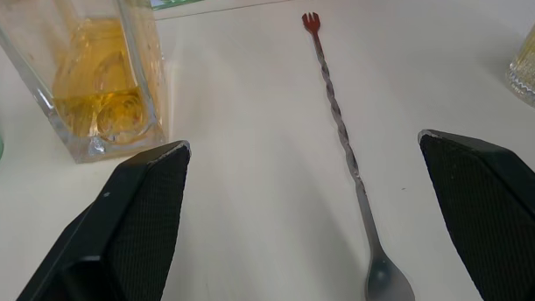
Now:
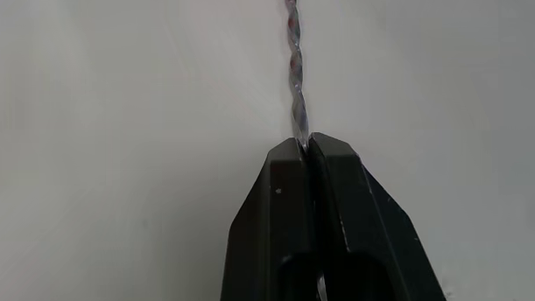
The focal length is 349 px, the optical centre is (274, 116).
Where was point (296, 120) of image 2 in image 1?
[336, 119]
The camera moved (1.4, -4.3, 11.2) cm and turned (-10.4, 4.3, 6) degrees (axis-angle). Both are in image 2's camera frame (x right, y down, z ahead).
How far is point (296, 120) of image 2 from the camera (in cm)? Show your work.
Same point in image 1: (336, 119)
Lens distortion: small
Without the rotation = (336, 119) rotated by (10.4, -4.3, -6) degrees = (307, 50)
Disparity in y = 50 - 120 = -70 px
Pixels from centre = 50 - 116 = -66 px
Depth = (focal length * move down - pixels from centre * move ahead) / disparity = (349 * (-4.3) - (-66) * 11.2) / (-70) = (-1500.7 - (-739.2)) / (-70) = -761.5 / (-70) = 10.9 cm
